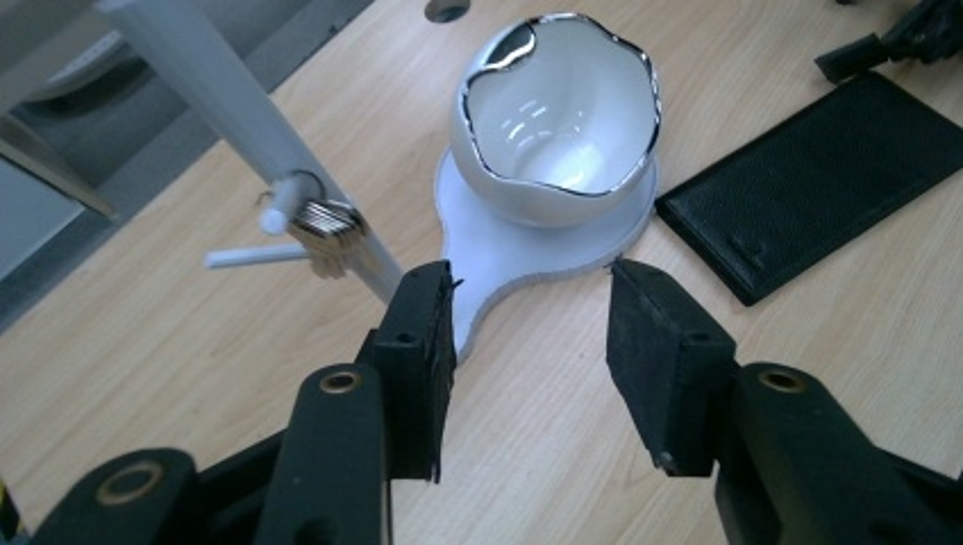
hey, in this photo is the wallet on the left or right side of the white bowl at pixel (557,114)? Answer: right
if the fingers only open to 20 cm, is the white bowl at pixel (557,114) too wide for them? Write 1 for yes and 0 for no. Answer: 0
